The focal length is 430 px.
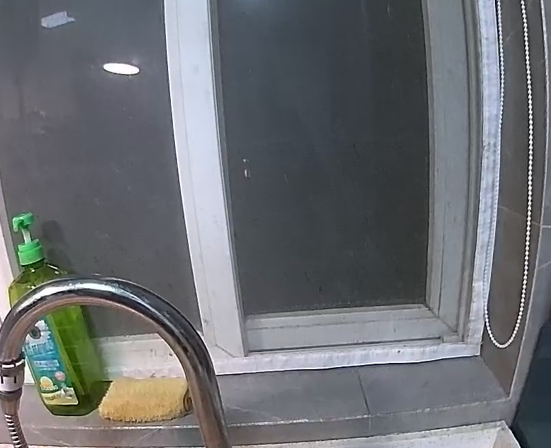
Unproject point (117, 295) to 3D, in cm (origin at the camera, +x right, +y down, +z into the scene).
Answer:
(-10.8, 4.5, 27.6)

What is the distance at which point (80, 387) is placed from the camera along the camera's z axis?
513 millimetres

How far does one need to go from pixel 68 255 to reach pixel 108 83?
25.2 cm

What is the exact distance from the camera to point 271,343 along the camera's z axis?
62.3cm

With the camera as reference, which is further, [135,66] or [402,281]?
[402,281]

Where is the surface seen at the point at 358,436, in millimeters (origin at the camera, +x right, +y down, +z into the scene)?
(106, 265, 483)

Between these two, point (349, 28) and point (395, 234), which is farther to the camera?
point (395, 234)

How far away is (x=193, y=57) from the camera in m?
0.515

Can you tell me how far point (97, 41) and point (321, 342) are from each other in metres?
0.550

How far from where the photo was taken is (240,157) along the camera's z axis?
56.0 cm

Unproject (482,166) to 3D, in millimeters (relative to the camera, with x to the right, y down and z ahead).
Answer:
(272, -91, 527)

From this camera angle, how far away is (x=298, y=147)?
565 mm

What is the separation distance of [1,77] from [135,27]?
0.218 m

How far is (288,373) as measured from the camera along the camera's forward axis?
1.937 feet

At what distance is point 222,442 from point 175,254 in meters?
0.317

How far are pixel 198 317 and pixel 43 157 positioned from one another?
0.333 metres

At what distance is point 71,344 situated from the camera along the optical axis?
1.674 feet

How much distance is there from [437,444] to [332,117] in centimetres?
45.8

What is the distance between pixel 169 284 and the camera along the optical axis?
59.2cm

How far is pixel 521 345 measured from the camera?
46.7 centimetres
